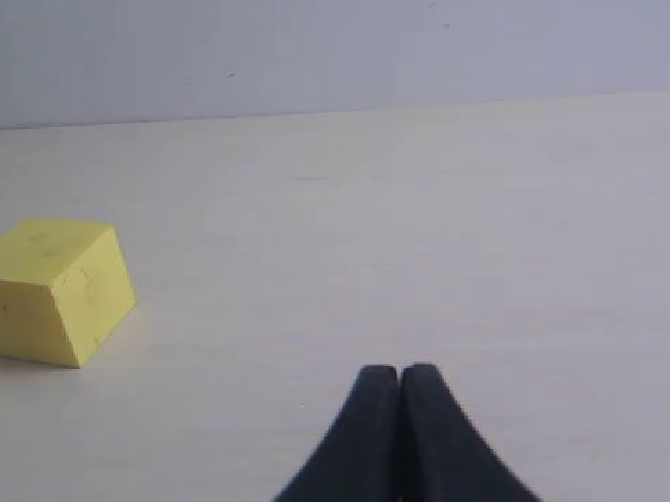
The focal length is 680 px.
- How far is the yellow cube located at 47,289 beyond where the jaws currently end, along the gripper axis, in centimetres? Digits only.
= 22.7
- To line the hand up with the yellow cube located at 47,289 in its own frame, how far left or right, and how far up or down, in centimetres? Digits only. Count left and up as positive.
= [+17.8, -8.3]
